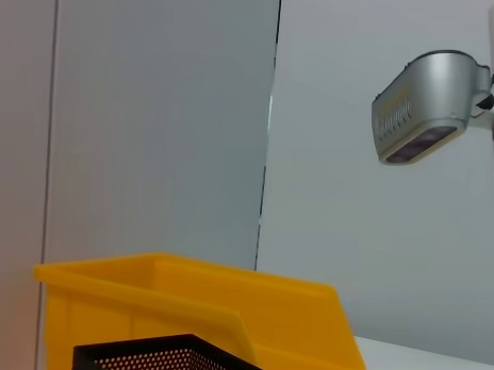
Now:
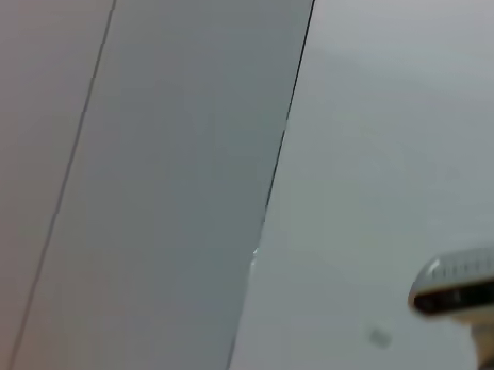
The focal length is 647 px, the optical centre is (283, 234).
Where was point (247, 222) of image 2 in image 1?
[260, 42]
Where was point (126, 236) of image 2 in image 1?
[133, 63]
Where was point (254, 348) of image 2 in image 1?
[285, 173]
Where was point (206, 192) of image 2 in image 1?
[210, 10]
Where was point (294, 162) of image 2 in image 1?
out of view
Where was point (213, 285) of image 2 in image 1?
[234, 112]
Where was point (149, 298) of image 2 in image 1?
[170, 128]
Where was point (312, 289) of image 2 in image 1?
[336, 106]
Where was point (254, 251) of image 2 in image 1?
[272, 73]
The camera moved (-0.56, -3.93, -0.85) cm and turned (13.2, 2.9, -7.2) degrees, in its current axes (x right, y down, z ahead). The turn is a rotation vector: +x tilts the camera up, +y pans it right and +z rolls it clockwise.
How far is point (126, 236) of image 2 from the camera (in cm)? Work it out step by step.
Match in image 1: (133, 63)
Lens distortion: small
Without the rotation = (133, 63) rotated by (-13.2, -2.9, 7.2) degrees = (117, 196)
Disparity in y = 196 - 236 = -40 px
Pixels from centre = 196 - 234 = -38 px
Depth = (focal length * move down - pixels from centre * move ahead) / disparity = (647 * (-3.93) - (-38) * (-0.85)) / (-40) = (-2542.71 - 32.3) / (-40) = -2575.01 / (-40) = 64.4 cm
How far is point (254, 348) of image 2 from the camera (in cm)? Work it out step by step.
Match in image 1: (285, 173)
Lens distortion: small
Without the rotation = (285, 173) rotated by (-13.2, -2.9, 7.2) degrees = (250, 321)
Disparity in y = 321 - 348 = -27 px
Pixels from centre = 321 - 234 = 87 px
Depth = (focal length * move down - pixels from centre * move ahead) / disparity = (647 * (-3.93) - 87 * (-0.85)) / (-27) = (-2542.71 - (-73.95)) / (-27) = -2468.76 / (-27) = 91.4 cm
